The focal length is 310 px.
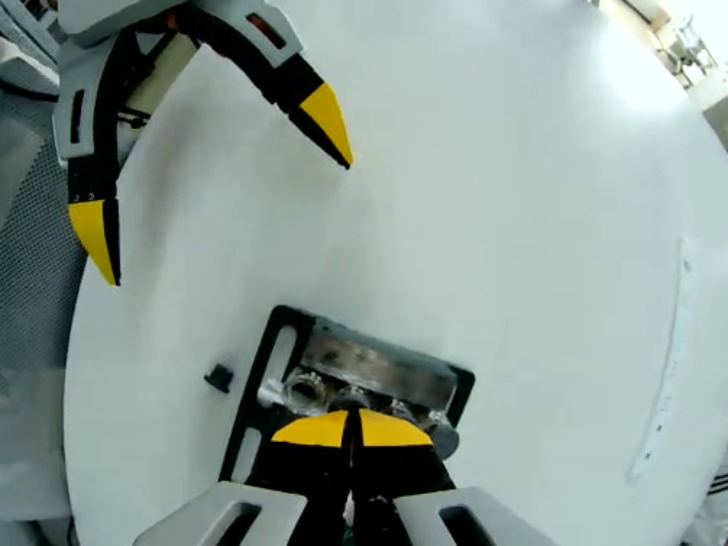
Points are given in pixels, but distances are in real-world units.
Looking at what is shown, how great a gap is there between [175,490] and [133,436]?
5.5cm

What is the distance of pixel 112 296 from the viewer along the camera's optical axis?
0.18 meters

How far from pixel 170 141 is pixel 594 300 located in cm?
37.3

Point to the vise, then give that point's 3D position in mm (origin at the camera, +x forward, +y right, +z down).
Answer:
[275, 348], at (184, -55, 48)

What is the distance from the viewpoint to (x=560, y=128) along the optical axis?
22.3 cm

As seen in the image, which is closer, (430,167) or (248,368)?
(248,368)

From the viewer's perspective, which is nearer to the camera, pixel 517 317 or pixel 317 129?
pixel 317 129

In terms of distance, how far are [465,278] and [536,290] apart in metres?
0.06

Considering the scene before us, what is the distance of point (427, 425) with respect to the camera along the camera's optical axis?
131 millimetres

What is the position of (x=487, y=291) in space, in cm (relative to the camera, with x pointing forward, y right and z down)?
(20.0, 8.5, 1.3)

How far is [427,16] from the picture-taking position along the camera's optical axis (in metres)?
0.23

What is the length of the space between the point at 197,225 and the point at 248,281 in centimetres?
5.6

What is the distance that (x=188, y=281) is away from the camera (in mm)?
186

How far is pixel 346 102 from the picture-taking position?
0.680 ft

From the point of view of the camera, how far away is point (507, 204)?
0.21 m

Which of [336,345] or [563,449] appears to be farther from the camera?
[563,449]

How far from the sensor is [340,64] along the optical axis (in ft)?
0.69

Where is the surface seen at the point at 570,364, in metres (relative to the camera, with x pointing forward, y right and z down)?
(0.200, 0.168, 0.074)
